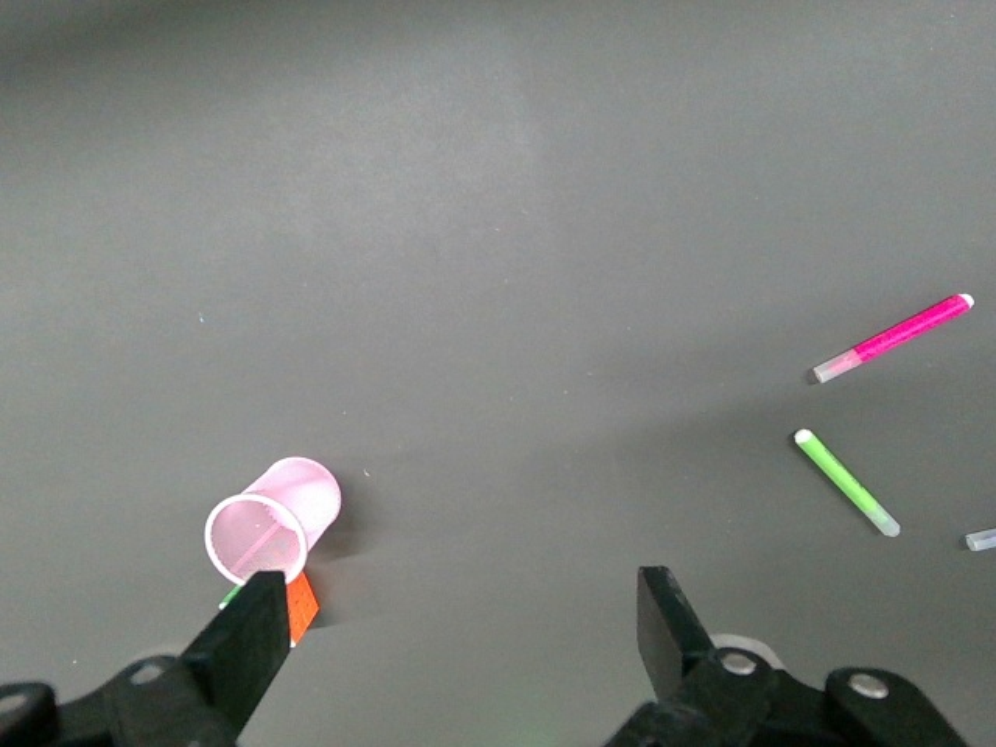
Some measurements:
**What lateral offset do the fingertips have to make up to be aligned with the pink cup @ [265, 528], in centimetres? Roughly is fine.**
It's 21 centimetres to the left.

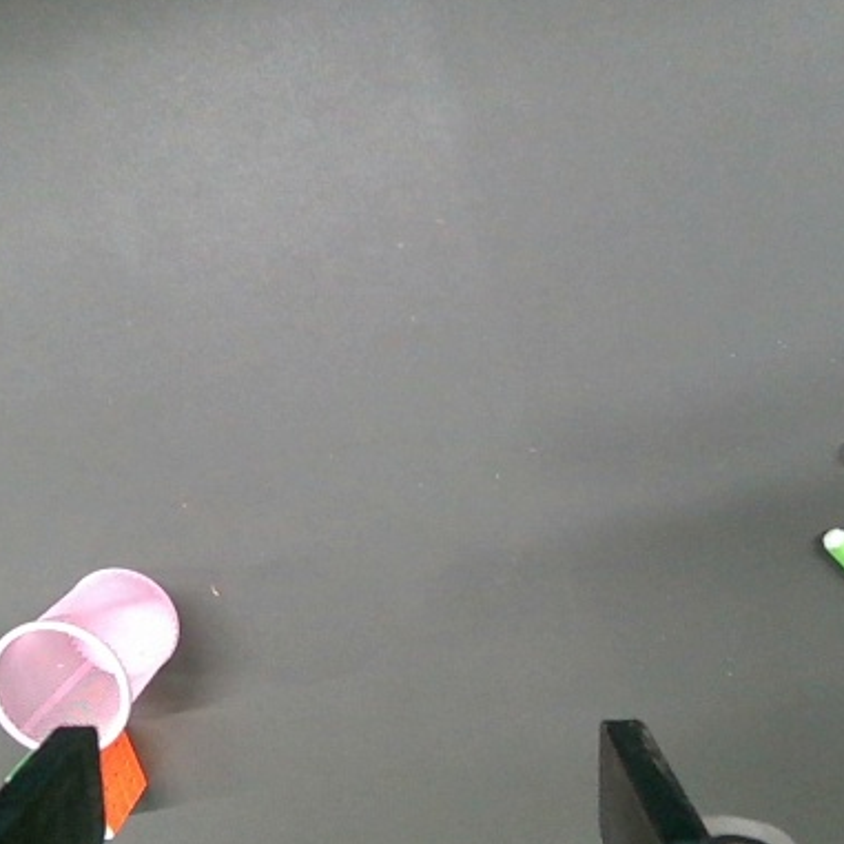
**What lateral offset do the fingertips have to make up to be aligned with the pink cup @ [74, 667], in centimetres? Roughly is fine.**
It's 21 centimetres to the left.

